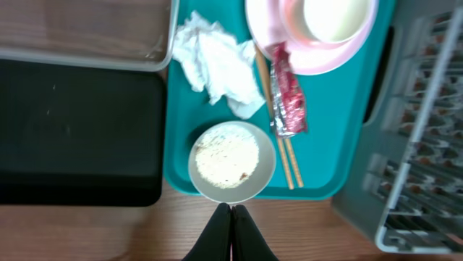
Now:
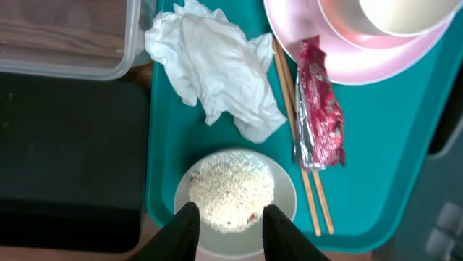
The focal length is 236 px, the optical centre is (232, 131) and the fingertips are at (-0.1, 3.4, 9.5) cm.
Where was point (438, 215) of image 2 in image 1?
[369, 163]
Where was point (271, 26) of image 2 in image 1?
[252, 35]
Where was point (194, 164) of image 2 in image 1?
[199, 137]
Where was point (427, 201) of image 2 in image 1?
[363, 155]
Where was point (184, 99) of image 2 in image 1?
[193, 87]
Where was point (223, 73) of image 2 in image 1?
[224, 67]
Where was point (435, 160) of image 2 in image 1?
[367, 126]
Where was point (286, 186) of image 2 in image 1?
[267, 151]
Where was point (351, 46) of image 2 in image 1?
[307, 49]
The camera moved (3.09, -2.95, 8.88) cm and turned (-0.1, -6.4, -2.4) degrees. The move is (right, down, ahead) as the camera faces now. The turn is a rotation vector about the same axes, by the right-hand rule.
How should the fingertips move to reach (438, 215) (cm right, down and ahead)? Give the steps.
In image 1: (369, 163)
Lens distortion: small
With the camera's turn undone = (369, 163) rotated by (0.1, 6.4, 2.4) degrees = (405, 172)
Parallax in y = 172 - 215 = -43 px
Pixels from centre = 172 - 131 = 41 px
Depth = (focal length * move down - pixels from centre * move ahead) / parallax = (236 * (-2.95) - 41 * 8.88) / (-43) = (-696.2 - 364.08) / (-43) = -1060.28 / (-43) = 24.7 cm
Right of the camera ≈ 21.9 cm
Down from the camera ≈ 8.9 cm
Offset = (right, down, depth) - fingertips = (21.9, 8.9, 24.7) - (-0.1, 3.4, 9.5) = (22.0, 5.5, 15.2) cm
If I closed now, would that point be between the fingertips? no
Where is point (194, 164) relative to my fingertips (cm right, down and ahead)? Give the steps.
In image 1: (199, 137)
Lens distortion: small
With the camera's turn undone = (199, 137) rotated by (0.1, 6.4, 2.4) degrees = (225, 136)
Parallax in x = 225 - 194 = 31 px
Pixels from centre = 225 - 232 = -7 px
Depth = (focal length * move right - pixels from centre * move ahead) / parallax = (236 * 3.09 - (-7) * 8.88) / 31 = (729.24 - (-62.16)) / 31 = 791.4 / 31 = 25.5 cm
Right of the camera = (x - centre x) * depth / focal length = (194 - 232) * 25.5 / 236 = -4.1 cm
Down from the camera = (y - centre y) * depth / focal length = (164 - 131) * 25.5 / 236 = 3.6 cm
Offset = (right, down, depth) - fingertips = (-4.1, 3.6, 25.5) - (-0.1, 3.4, 9.5) = (-4.0, 0.2, 16.0) cm
If I closed now, would that point be between the fingertips? no
